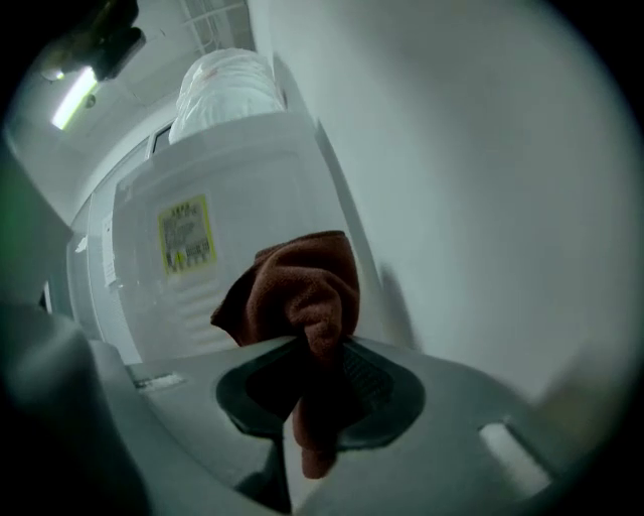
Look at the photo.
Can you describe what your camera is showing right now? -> My gripper is in the foreground with a piece of brown fabric held between its jaws. Behind it is a large pale panel with a yellow-bordered sticker, and something wrapped in clear or whitish plastic sits above it. A plain pale wall fills the right side, and a bright ceiling light shines at the upper left.
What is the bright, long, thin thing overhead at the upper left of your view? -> A ceiling light.
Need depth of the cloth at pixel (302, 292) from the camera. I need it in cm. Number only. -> 9.5
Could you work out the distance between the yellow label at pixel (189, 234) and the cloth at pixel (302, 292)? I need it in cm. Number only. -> 10.9
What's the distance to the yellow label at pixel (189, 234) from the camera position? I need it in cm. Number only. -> 10.3
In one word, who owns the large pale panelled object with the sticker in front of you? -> Unknown
